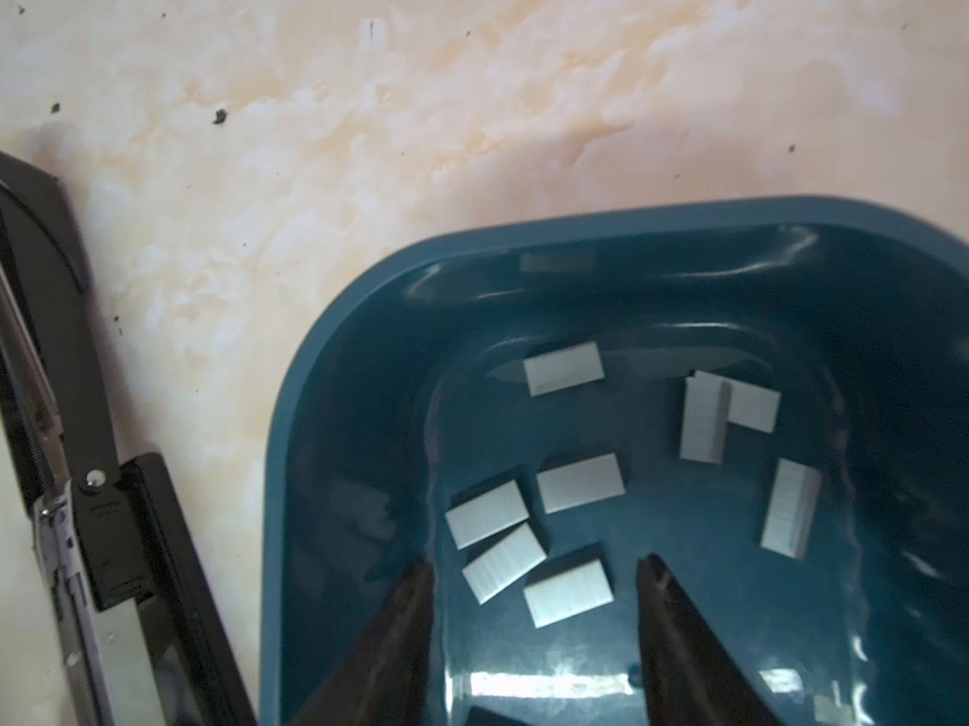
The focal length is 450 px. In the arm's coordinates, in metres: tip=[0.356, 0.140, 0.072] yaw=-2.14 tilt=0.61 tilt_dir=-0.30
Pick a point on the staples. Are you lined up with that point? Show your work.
Staples: pixel (580, 482)
Spot straight below the gripper: (557, 509)
Gap right in the image ~ 0.008 m
Gap up in the image ~ 0.008 m
Image right, in the arm's axes = (cos(yaw), sin(yaw)) = (cos(-2.14), sin(-2.14)) = (-0.539, -0.842)
Image up, in the arm's axes = (-sin(yaw), cos(yaw)) = (0.842, -0.539)
Move = gap right * image right + gap up * image up = 0.008 * (-0.539, -0.842) + 0.008 * (0.842, -0.539) = (0.002, -0.011) m
Target = tip + move = (0.356, 0.140) + (0.002, -0.011) = (0.358, 0.129) m
Distance to move = sqrt(0.002**2 + (-0.011)**2) = 0.011 m
Lined up (within 0.02 m)? 0.011 < 0.02, so yes
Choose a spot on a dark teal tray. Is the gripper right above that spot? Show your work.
Dark teal tray: pixel (657, 215)
Spot straight below the gripper: (557, 509)
Gap right in the image ~ 0.028 m
Gap up in the image ~ 0.071 m
Image right, in the arm's axes = (cos(yaw), sin(yaw)) = (cos(-2.14), sin(-2.14)) = (-0.539, -0.842)
Image up, in the arm's axes = (-sin(yaw), cos(yaw)) = (0.842, -0.539)
Move = gap right * image right + gap up * image up = 0.028 * (-0.539, -0.842) + 0.071 * (0.842, -0.539) = (0.045, -0.062) m
Target = tip + move = (0.356, 0.140) + (0.045, -0.062) = (0.401, 0.078) m
Distance to move = sqrt(0.045**2 + (-0.062)**2) = 0.077 m
Lined up (within 0.02 m)? 0.077 >= 0.02, so no
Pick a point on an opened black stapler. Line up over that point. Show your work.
Opened black stapler: pixel (67, 410)
Spot straight below the gripper: (557, 509)
Gap right in the image ~ -0.182 m
Gap up in the image ~ 0.030 m
Image right, in the arm's axes = (cos(yaw), sin(yaw)) = (cos(-2.14), sin(-2.14)) = (-0.539, -0.842)
Image up, in the arm's axes = (-sin(yaw), cos(yaw)) = (0.842, -0.539)
Move = gap right * image right + gap up * image up = -0.182 * (-0.539, -0.842) + 0.030 * (0.842, -0.539) = (0.123, 0.137) m
Target = tip + move = (0.356, 0.140) + (0.123, 0.137) = (0.479, 0.277) m
Distance to move = sqrt(0.123**2 + 0.137**2) = 0.184 m
Lined up already (within 0.02 m)? 0.184 >= 0.02, so no
